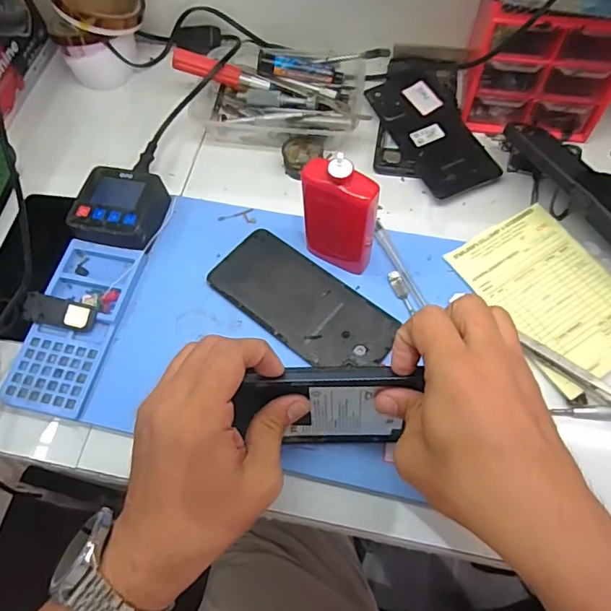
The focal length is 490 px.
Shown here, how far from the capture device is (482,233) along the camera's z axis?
1.439ft

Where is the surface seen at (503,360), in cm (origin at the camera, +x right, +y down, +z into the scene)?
(10.5, 2.9, 26.1)

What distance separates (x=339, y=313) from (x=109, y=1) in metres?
0.41

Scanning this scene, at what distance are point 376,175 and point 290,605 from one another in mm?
438

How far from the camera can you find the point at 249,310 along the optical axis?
408 mm

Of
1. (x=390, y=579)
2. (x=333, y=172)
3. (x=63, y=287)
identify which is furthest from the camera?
(x=390, y=579)

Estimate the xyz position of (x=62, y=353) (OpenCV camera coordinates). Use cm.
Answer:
(-19.5, 3.9, 39.6)

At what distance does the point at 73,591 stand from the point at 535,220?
437 mm

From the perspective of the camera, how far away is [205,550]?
0.856 ft

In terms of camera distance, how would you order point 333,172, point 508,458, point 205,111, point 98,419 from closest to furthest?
point 508,458, point 333,172, point 98,419, point 205,111

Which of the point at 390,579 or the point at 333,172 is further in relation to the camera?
the point at 390,579

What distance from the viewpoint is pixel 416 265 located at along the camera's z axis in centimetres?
42.4

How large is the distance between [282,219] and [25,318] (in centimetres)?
23.4

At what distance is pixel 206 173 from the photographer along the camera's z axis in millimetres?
496

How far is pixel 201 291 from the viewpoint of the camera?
1.379 ft

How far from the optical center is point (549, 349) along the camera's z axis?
379 millimetres

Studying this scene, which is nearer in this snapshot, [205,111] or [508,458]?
[508,458]

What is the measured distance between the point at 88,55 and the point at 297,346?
39.8cm

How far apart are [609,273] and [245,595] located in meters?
0.46

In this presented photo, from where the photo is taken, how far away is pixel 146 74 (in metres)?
0.57

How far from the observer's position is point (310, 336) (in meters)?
0.40

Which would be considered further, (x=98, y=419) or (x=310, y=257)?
(x=310, y=257)

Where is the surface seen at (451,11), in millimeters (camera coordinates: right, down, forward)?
(148, -298, 500)
